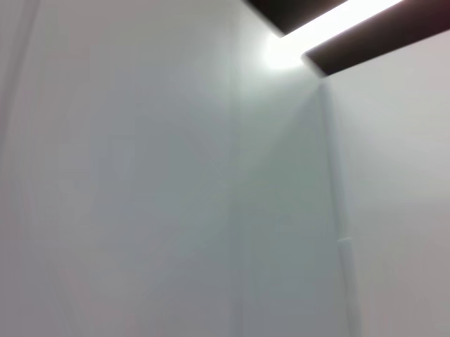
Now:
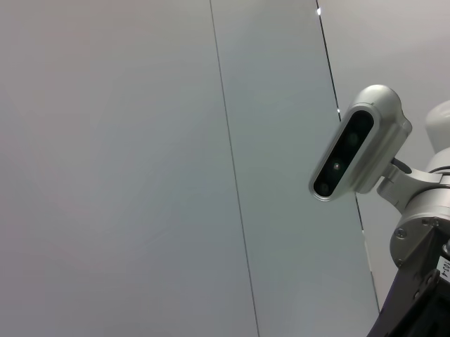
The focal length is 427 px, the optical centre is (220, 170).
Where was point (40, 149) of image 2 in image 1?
[43, 235]
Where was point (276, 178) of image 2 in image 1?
[257, 300]
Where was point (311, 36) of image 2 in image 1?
[311, 172]
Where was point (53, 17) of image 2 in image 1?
[87, 124]
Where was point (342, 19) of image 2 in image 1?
[340, 162]
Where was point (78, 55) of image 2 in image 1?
[99, 158]
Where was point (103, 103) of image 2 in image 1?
[109, 202]
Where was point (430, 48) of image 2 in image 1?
[417, 203]
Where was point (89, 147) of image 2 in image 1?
[87, 239]
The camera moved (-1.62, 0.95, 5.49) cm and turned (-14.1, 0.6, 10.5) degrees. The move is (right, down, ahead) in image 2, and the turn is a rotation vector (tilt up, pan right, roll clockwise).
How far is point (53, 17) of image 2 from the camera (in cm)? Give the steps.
In image 1: (87, 124)
Lens distortion: small
With the camera's turn undone = (87, 124) rotated by (14.1, -0.6, -10.5) degrees = (59, 40)
Shift in y = 40 - 17 = 23 px
Pixels from centre = 40 - 170 = -130 px
Depth = (focal length × move down - pixels from centre × move ahead) / shift = (427 × 0.95 - (-130) × 5.49) / 23 = (405.65 - (-713.7)) / 23 = 1119.35 / 23 = 48.7 cm
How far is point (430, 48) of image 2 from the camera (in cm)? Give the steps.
In image 1: (417, 203)
Lens distortion: small
With the camera's turn undone = (417, 203) rotated by (14.1, -0.6, -10.5) degrees = (409, 61)
Shift in x = 409 - 430 = -21 px
Pixels from centre = 409 - 220 = 189 px
Depth = (focal length × move right - pixels from centre × move ahead) / shift = (427 × (-1.62) - 189 × 5.49) / (-21) = (-691.74 - 1037.61) / (-21) = -1729.35 / (-21) = 82.3 cm
